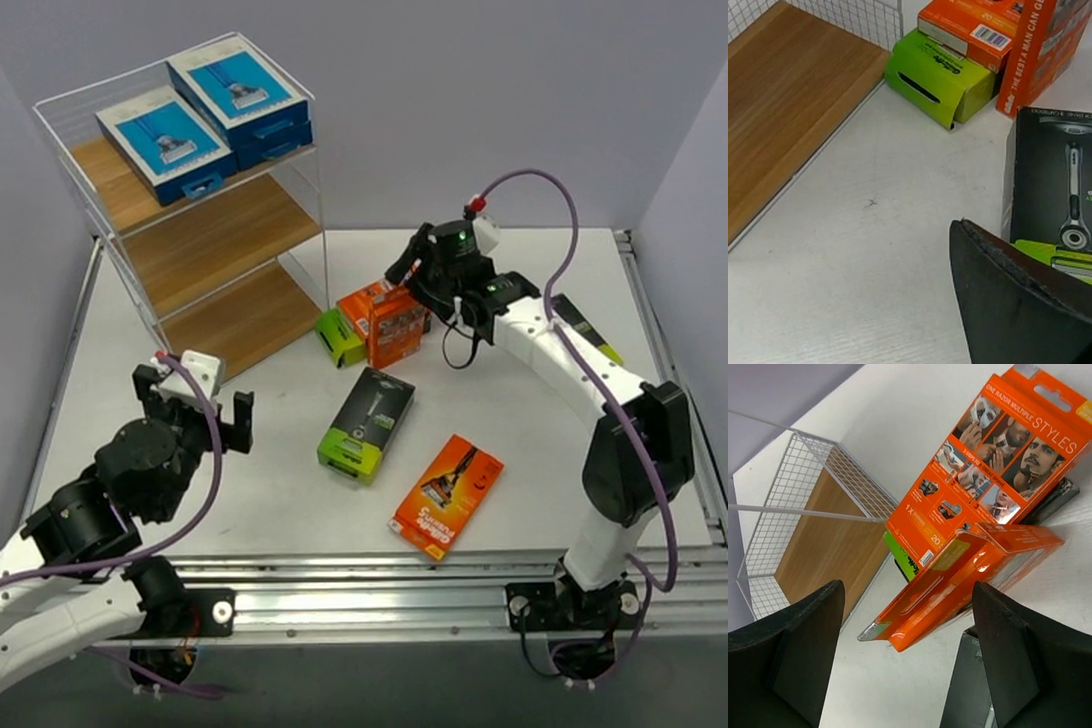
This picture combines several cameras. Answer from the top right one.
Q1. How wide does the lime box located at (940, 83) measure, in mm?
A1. Measured across, the lime box located at (940, 83) comes to 64 millimeters.

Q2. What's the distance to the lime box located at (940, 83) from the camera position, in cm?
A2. The lime box located at (940, 83) appears at a camera distance of 46.5 centimeters.

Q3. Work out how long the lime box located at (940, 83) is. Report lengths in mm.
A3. The physical length of the lime box located at (940, 83) comes to roughly 110 millimeters.

